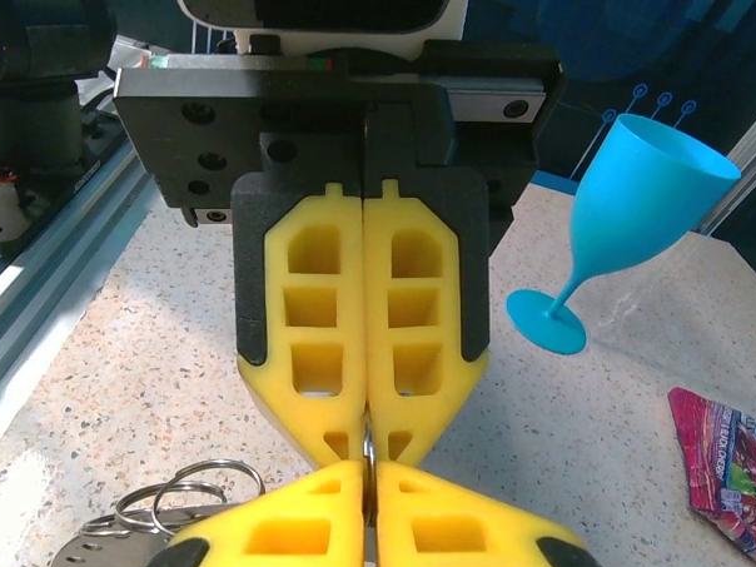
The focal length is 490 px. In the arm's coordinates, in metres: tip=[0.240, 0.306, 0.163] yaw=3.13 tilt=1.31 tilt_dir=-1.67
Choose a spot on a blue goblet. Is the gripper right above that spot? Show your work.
Blue goblet: pixel (611, 218)
Going straight down, the gripper lands: below the picture
Gap right in the picture: about 0.182 m
Gap up in the picture: about 0.231 m
Picture right, in the arm's axes = (cos(yaw), sin(yaw)) = (cos(3.13), sin(3.13)) = (-1.000, 0.012)
Picture up, in the arm's axes = (-sin(yaw), cos(yaw)) = (-0.012, -1.000)
Move = gap right * picture right + gap up * picture up = 0.182 * (-1.000, 0.012) + 0.231 * (-0.012, -1.000) = (-0.185, -0.229) m
New position = tip + move = (0.240, 0.306) + (-0.185, -0.229) = (0.055, 0.077) m
Length of the move = sqrt((-0.185)^2 + (-0.229)^2) = 0.294 m
Lined up (within 0.02 m)? 0.294 >= 0.02, so no
